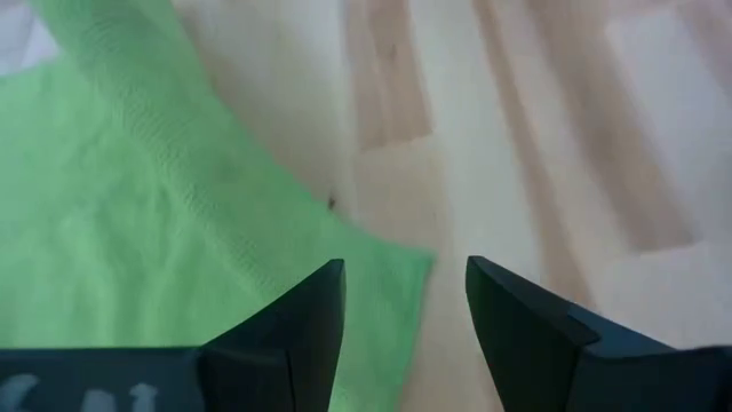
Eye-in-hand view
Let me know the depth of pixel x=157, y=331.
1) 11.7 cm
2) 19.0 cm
2
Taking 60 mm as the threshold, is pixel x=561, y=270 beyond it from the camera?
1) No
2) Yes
2
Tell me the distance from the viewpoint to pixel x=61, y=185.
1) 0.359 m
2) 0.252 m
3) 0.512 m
2
